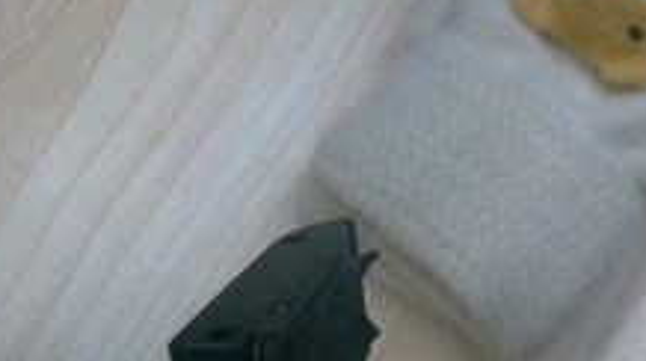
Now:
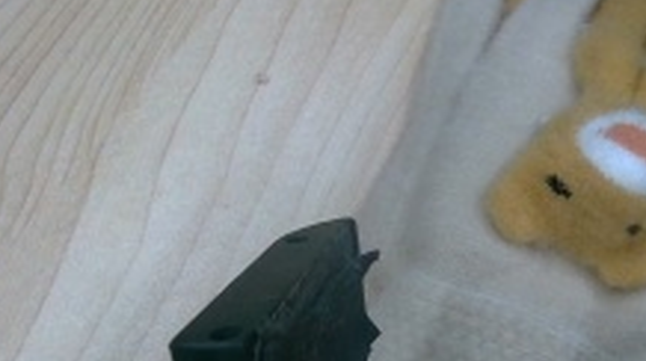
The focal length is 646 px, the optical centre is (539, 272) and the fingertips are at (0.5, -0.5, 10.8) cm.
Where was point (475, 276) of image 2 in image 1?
[495, 41]
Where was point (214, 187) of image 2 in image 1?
out of view
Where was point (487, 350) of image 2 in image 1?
[492, 102]
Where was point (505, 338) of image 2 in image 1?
[507, 91]
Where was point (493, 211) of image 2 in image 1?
out of view
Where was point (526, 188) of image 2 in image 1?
out of view
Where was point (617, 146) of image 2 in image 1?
out of view
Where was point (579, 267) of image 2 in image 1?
[583, 65]
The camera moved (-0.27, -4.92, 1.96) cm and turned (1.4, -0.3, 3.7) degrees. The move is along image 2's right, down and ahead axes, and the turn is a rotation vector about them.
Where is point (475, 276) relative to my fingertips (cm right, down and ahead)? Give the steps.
Match in image 1: (495, 41)
Lens distortion: small
Corrected for the turn = (495, 41) rotated by (-1.4, 0.3, -3.7) degrees = (485, 62)
Shift in y = 62 - 276 = -214 px
Pixels from centre = 62 - 272 = -210 px
Depth = (focal length × move down - pixels from centre × move ahead) / shift = (646 × (-4.92) - (-210) × 1.96) / (-214) = (-3178.32 - (-411.6)) / (-214) = -2766.72 / (-214) = 12.9 cm
Right of the camera = (x - centre x) × depth / focal length = (475 - 539) × 12.9 / 646 = -1.3 cm
Down from the camera = (y - centre y) × depth / focal length = (276 - 272) × 12.9 / 646 = 0.1 cm
From the fingertips = (right, down, depth) - fingertips = (-1.3, 0.1, 12.9) - (0.5, -0.5, 10.8) = (-1.8, 0.6, 2.1) cm
If I closed now, would that point be between the fingertips? no
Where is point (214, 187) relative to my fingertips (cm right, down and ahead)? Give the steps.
Match in image 1: out of view, so can't triangulate
Estimated depth ≈ 17.2 cm
Right of the camera = (x - centre x) × depth / focal length = (214 - 539) × 17.2 / 646 = -8.7 cm
Down from the camera = (y - centre y) × depth / focal length = (187 - 272) × 17.2 / 646 = -2.3 cm
From the fingertips = (right, down, depth) - fingertips = (-8.7, -2.3, 17.2) - (0.5, -0.5, 10.8) = (-9.2, -1.8, 6.4) cm
If I closed now, would that point be between the fingertips? no
